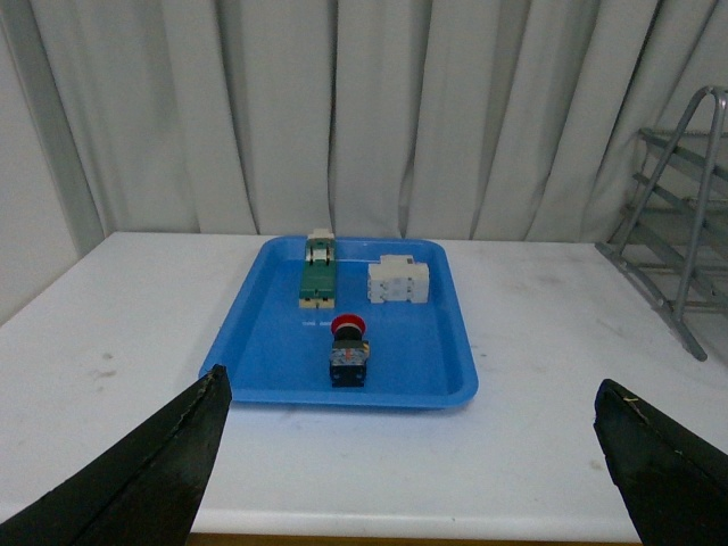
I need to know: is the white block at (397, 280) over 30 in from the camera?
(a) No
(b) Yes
a
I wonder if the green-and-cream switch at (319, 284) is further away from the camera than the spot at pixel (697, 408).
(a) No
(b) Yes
b
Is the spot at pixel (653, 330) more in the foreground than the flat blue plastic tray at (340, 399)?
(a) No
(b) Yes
a
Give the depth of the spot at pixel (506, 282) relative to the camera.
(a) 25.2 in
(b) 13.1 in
a
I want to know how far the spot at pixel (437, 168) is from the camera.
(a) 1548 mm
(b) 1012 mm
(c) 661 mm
c
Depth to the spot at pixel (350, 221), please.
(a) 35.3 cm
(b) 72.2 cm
b
